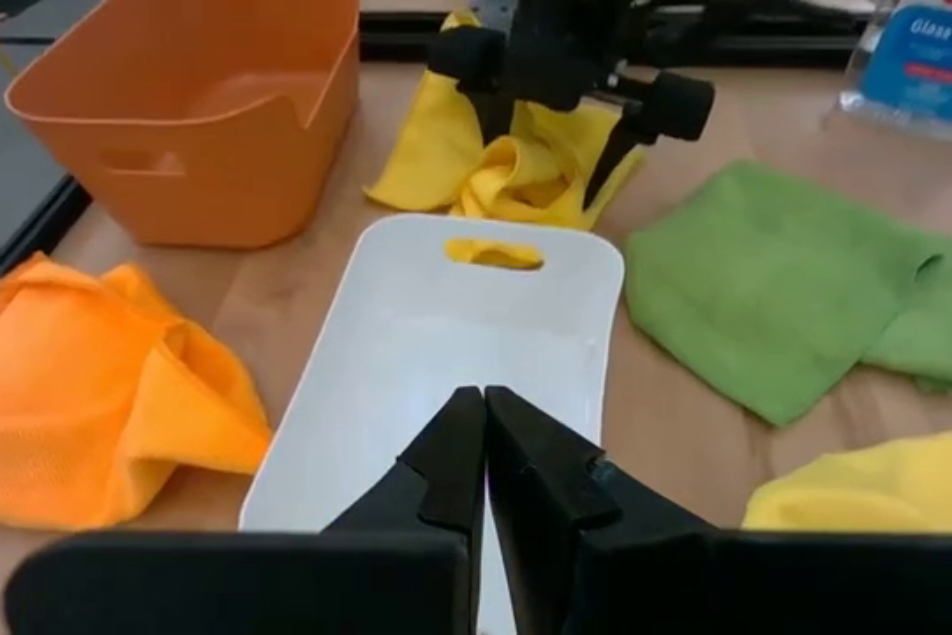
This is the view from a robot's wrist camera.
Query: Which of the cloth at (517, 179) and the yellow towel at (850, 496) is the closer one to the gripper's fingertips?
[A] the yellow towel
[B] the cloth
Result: [A]
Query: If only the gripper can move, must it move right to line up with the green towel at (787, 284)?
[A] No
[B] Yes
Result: [B]
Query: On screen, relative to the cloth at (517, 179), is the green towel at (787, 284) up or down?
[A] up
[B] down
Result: [B]
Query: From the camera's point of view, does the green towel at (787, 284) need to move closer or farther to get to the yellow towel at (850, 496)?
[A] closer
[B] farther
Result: [A]
